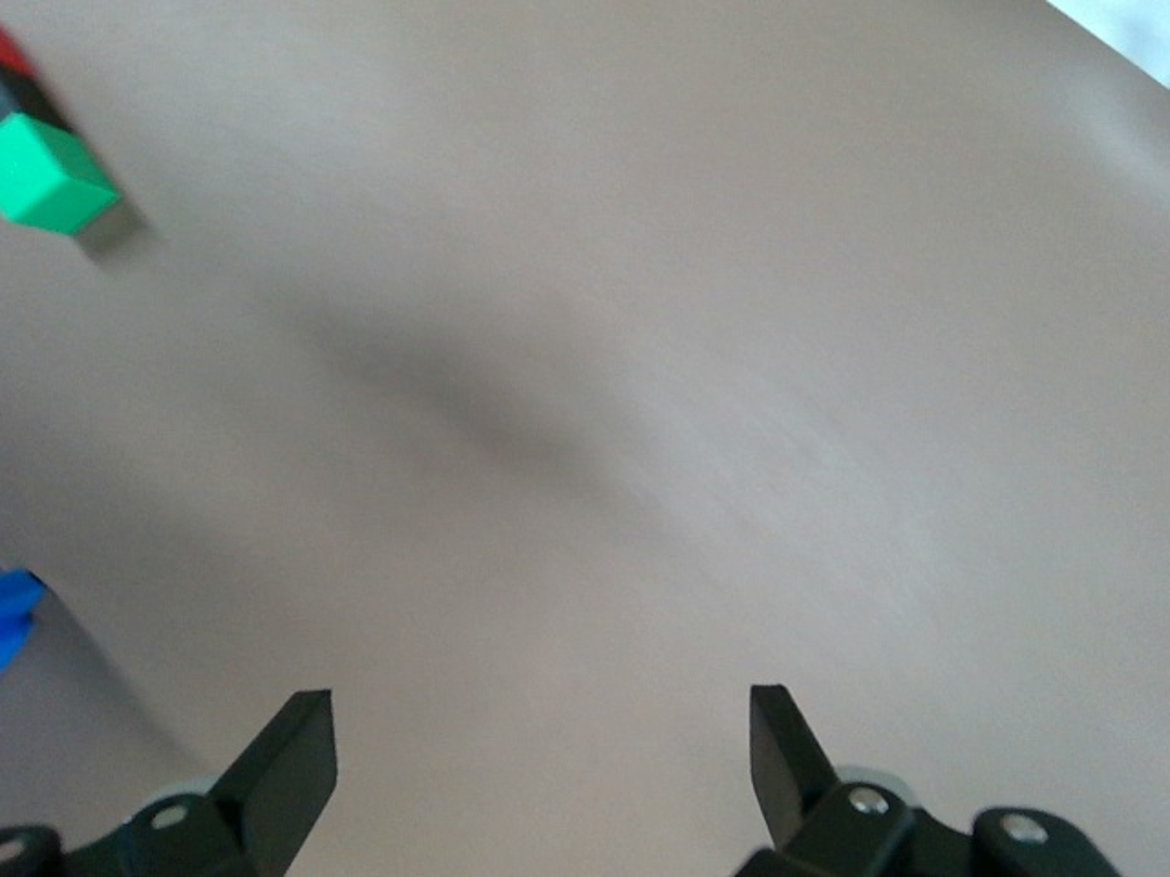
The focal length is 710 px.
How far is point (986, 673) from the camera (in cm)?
36.1
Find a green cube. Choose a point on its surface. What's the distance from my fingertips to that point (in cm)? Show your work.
Where the fingertips would meet: pixel (543, 698), depth ≈ 16.4 cm
Green cube: pixel (55, 190), depth ≈ 32.3 cm
Forward = object depth − fingertip depth = 32.3 − 16.4 = 15.9 cm
Right of the fingertips ≈ -23.5 cm
Down from the fingertips ≈ -17.5 cm
Distance = √(forward² + right² + down²) = √(15.9² + (-23.5)² + (-17.5)²) = 33.3 cm
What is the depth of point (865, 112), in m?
0.339
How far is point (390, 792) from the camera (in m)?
0.377
